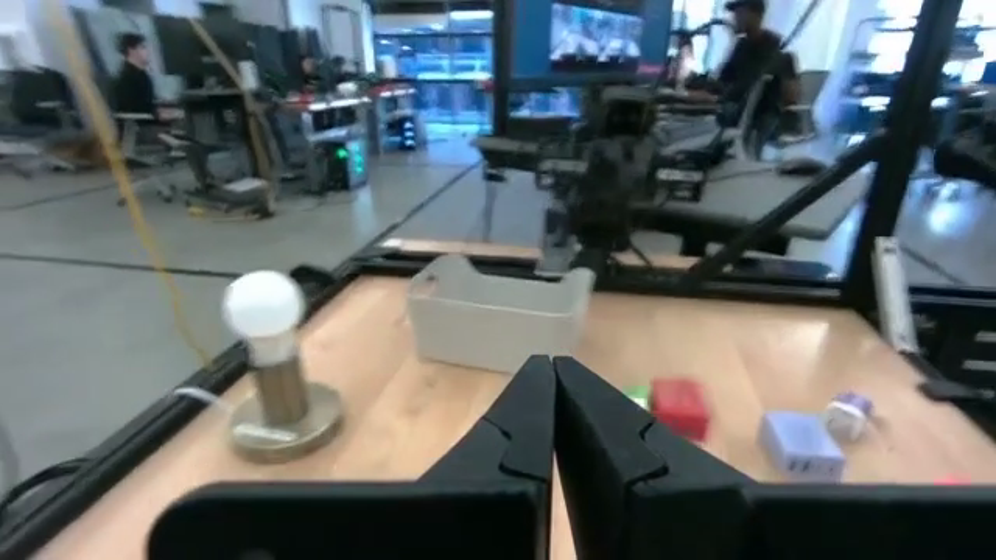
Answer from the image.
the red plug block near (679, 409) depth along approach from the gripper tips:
28.7 cm
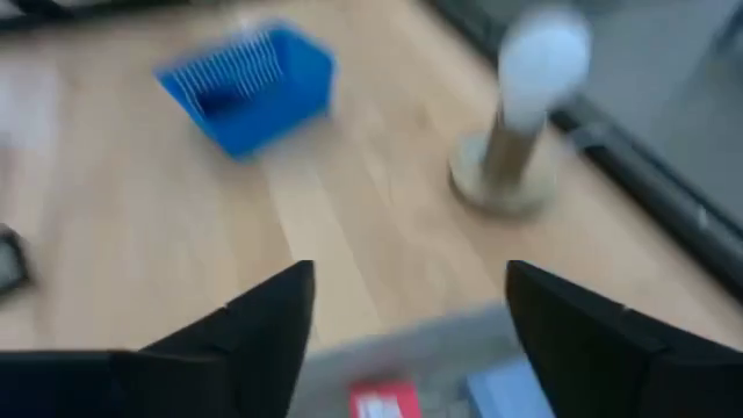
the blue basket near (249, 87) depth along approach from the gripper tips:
35.9 cm
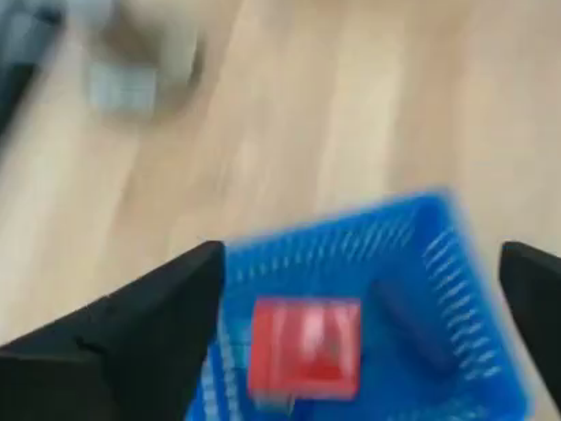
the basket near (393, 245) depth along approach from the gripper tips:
14.6 cm
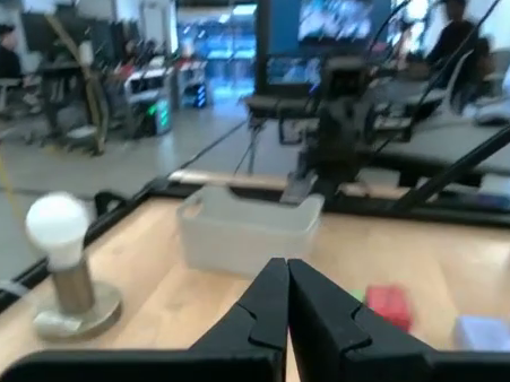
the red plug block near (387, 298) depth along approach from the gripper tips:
26.5 cm
